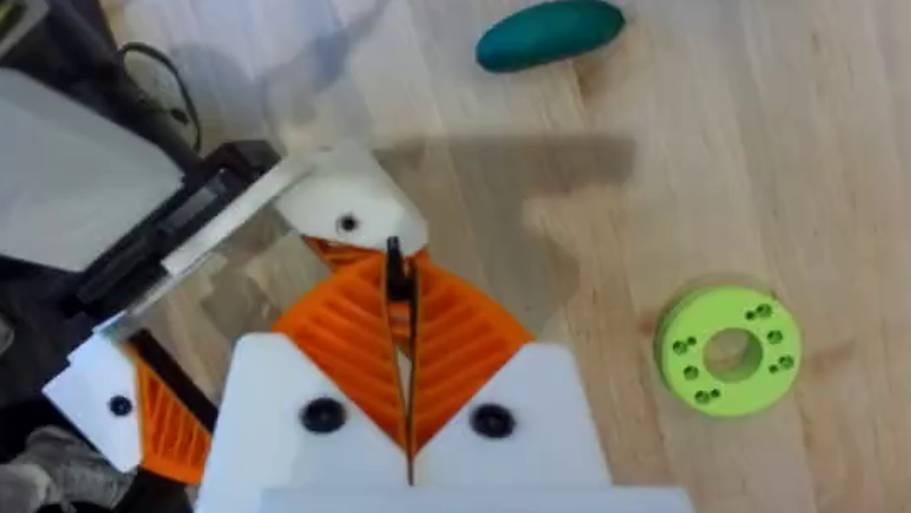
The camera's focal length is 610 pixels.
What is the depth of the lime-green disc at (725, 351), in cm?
38.4
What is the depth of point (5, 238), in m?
0.200
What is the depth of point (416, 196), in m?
0.418
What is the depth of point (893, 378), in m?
0.417
